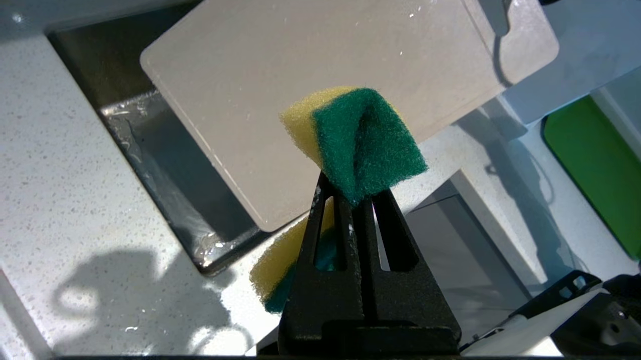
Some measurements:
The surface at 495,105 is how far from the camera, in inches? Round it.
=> I'd say 24 inches.
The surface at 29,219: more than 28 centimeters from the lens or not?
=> yes
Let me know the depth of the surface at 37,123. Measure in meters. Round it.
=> 0.39 meters from the camera.
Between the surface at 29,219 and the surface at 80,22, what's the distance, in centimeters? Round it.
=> Straight line: 29 centimeters.
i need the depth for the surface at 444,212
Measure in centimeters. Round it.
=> 75 centimeters.
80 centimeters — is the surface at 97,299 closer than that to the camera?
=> yes
